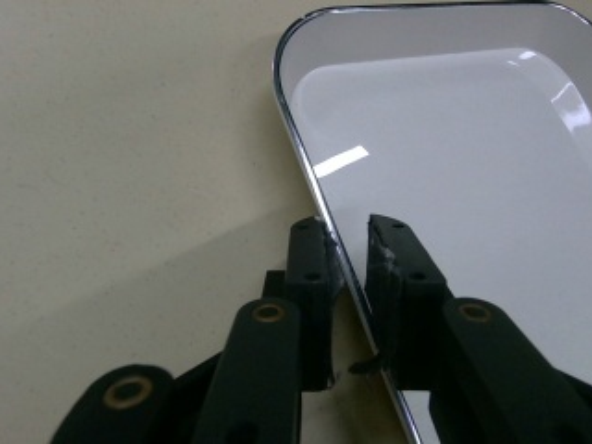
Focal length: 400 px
range offset the surface at (322, 58) behind the surface at (198, 187) ... 2.7 centimetres
the surface at (184, 119) observed depth ... 14.6 centimetres
farther object (the surface at (202, 306) | the surface at (441, 21)) ... the surface at (441, 21)
